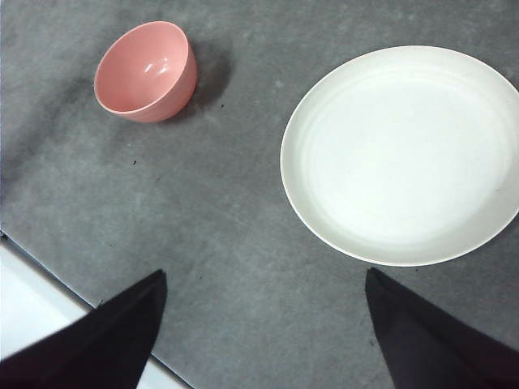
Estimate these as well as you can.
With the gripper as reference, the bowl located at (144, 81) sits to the left.
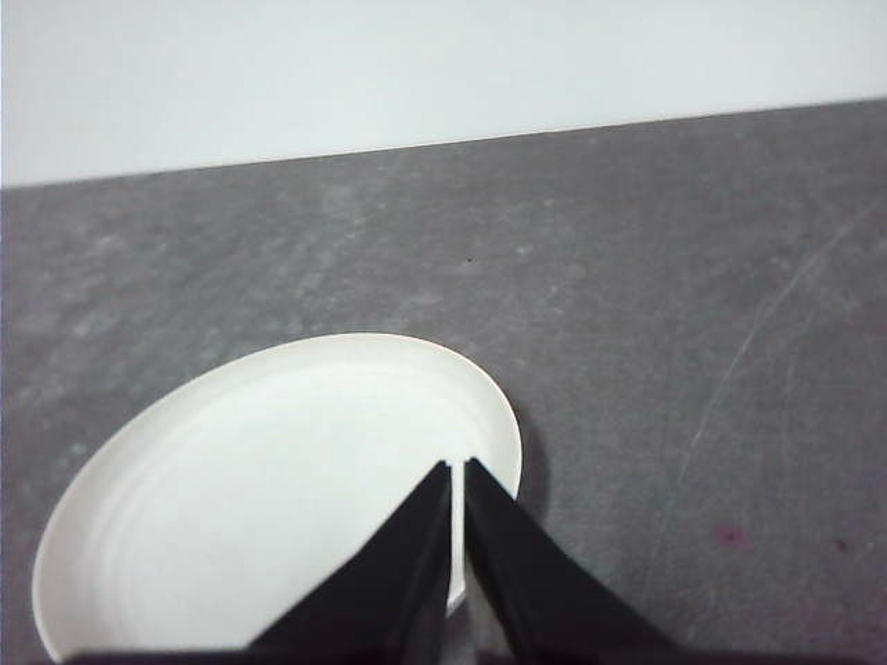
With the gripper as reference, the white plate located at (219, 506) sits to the left.
